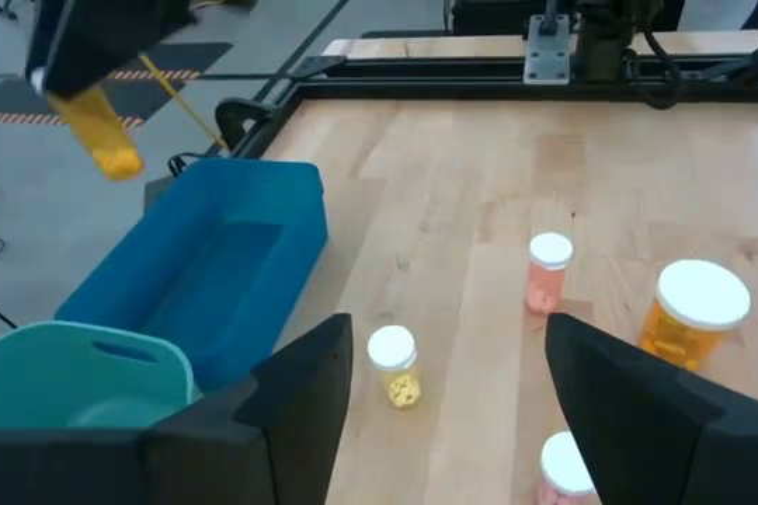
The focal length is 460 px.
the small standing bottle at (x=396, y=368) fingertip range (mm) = 146
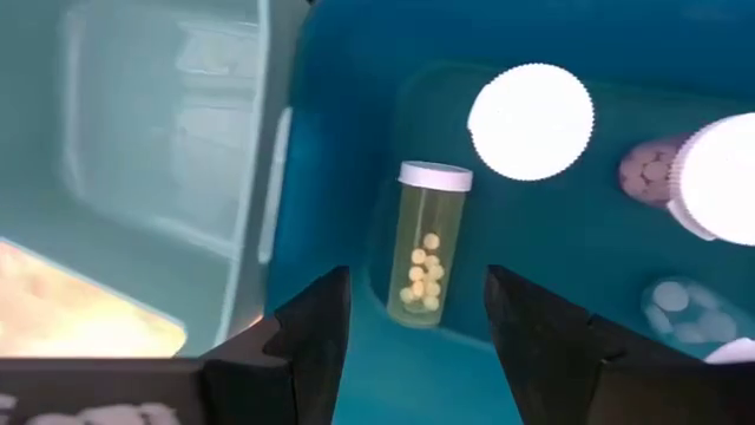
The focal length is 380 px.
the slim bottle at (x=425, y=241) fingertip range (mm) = 38
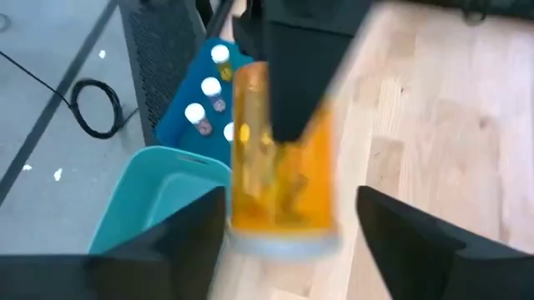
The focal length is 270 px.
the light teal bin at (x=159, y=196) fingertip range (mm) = 337
